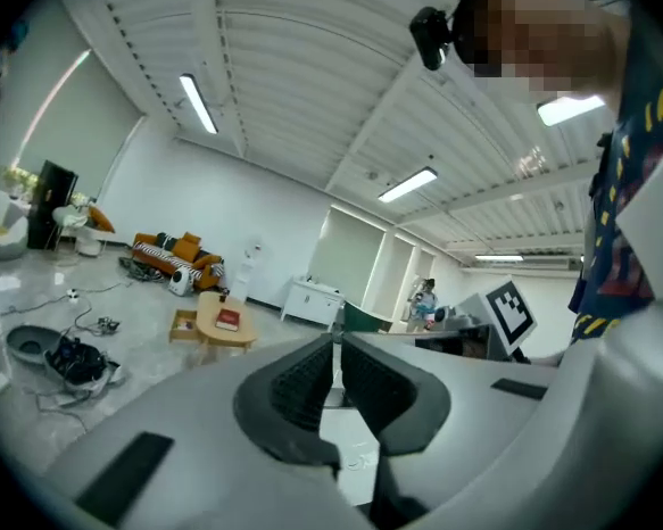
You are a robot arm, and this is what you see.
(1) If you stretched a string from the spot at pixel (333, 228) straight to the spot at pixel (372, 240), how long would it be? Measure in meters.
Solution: 1.04 metres
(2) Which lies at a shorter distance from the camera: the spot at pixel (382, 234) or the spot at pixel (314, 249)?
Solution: the spot at pixel (314, 249)
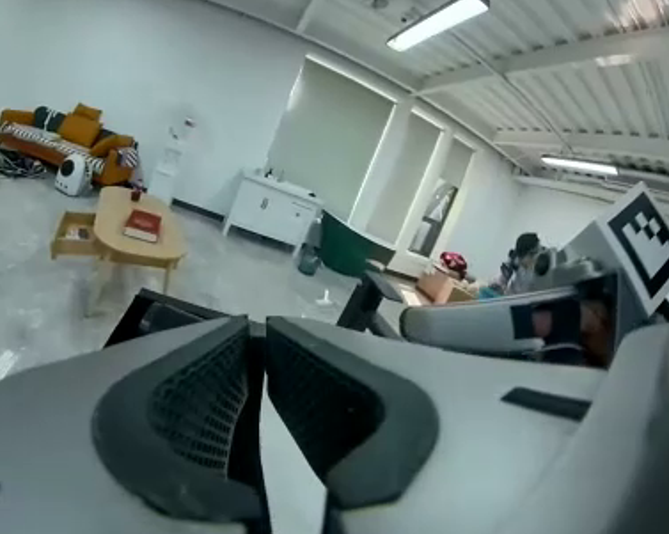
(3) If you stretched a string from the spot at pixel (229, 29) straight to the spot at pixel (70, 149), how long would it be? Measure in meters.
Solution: 2.47 metres
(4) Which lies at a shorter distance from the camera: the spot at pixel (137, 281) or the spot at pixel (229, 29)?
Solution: the spot at pixel (137, 281)
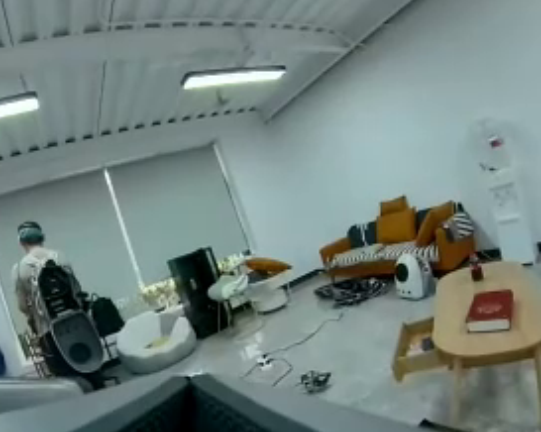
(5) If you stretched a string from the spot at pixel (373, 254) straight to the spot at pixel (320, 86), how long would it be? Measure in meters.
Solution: 2.33 metres
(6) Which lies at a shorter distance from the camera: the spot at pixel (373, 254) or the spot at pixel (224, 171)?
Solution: the spot at pixel (373, 254)
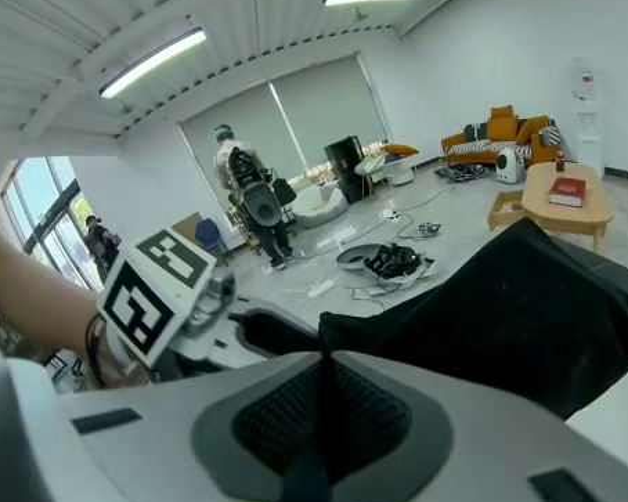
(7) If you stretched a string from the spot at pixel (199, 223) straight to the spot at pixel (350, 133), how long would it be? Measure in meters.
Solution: 3.23 metres
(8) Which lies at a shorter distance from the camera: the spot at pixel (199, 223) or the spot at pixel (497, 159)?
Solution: the spot at pixel (497, 159)
